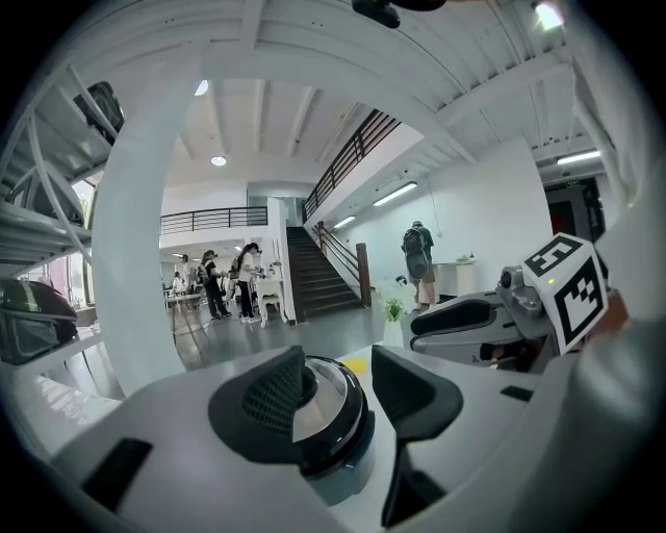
What distance is the spot at pixel (270, 153) from the camera at in metres? Digits only. 5.79
Point to a cooker, then give the depth in metres. (331, 411), 0.17 m
What's the spatial distance between the spot at pixel (278, 257) and the spot at pixel (279, 175) in metres? Digits only. 5.46
